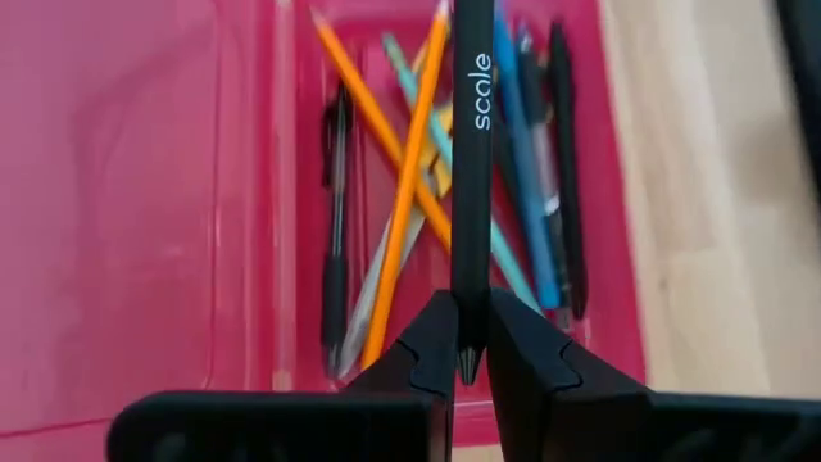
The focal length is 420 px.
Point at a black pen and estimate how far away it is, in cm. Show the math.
Location: (338, 113)
Edge pixels: (334, 376), (337, 90)
Apparent size = √((337 − 334)² + (376 − 90)²) = 286 px
Actual size ≈ 13.7 cm
Depth = focal length × actual size / apparent size = 420 × 13.7 / 286 = 20.1 cm
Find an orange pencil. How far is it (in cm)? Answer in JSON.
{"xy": [408, 175], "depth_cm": 19.1}
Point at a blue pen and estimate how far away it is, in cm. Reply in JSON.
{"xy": [515, 276], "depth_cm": 19.1}
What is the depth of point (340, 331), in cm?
18.6
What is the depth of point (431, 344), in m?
0.073
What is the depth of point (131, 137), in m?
0.208
